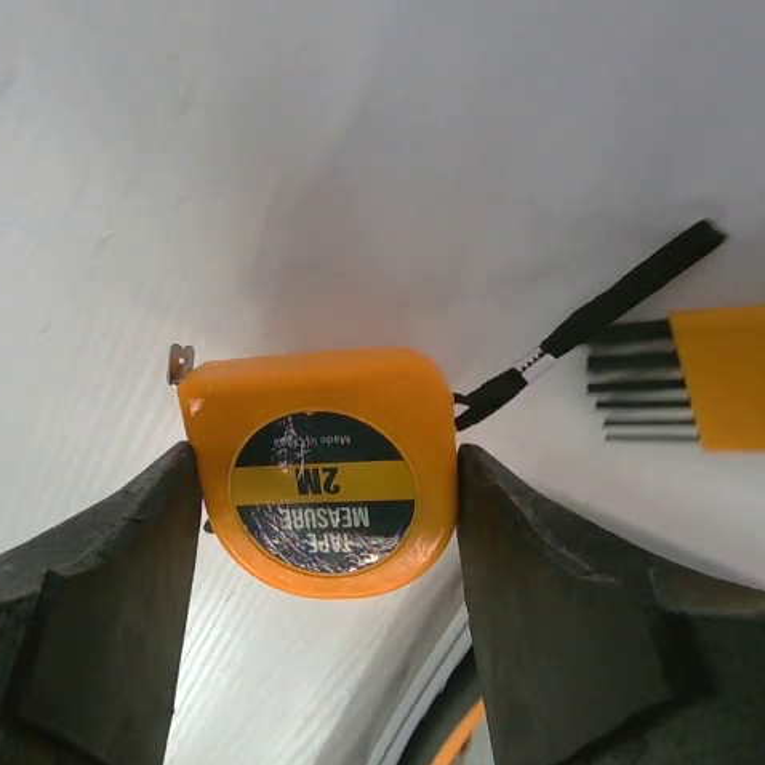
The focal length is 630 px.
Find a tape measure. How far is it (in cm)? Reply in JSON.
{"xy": [327, 448], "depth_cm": 13.4}
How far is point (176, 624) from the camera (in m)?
0.120
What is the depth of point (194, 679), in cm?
21.5
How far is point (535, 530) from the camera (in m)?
0.093
